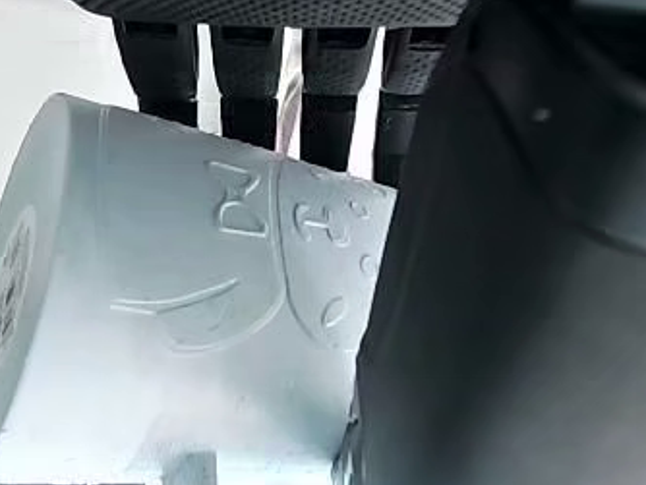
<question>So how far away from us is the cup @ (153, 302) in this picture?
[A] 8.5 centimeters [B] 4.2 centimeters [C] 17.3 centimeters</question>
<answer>A</answer>
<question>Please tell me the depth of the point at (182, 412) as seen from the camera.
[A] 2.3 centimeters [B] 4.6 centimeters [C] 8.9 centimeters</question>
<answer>C</answer>
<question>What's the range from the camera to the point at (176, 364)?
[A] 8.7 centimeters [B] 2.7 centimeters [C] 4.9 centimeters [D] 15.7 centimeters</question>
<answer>A</answer>
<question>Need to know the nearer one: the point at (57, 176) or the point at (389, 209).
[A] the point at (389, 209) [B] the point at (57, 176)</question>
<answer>B</answer>
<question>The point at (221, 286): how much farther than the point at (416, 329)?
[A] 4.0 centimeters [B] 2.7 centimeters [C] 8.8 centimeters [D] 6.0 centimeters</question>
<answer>B</answer>
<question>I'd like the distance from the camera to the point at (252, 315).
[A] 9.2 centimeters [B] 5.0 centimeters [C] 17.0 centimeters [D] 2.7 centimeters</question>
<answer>A</answer>
